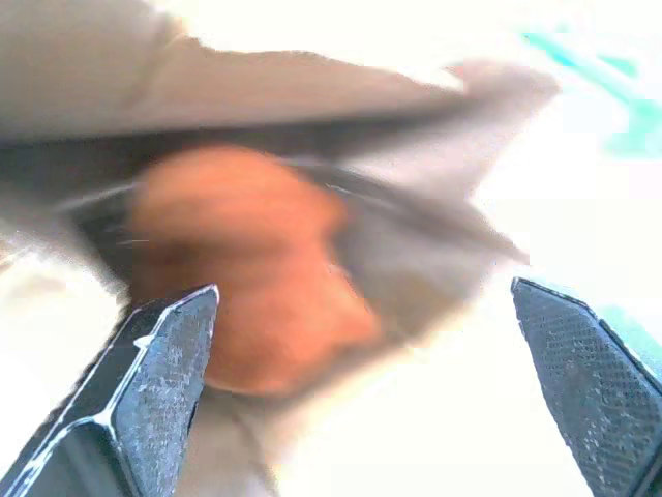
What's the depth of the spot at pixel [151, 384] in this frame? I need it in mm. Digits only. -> 67
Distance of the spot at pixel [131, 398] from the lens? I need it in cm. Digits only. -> 6.1
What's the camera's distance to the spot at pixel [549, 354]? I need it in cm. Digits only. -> 8.7
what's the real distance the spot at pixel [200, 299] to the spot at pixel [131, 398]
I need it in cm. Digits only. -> 3.2
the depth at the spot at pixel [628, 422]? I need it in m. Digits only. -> 0.065
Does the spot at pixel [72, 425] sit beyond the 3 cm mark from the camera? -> yes
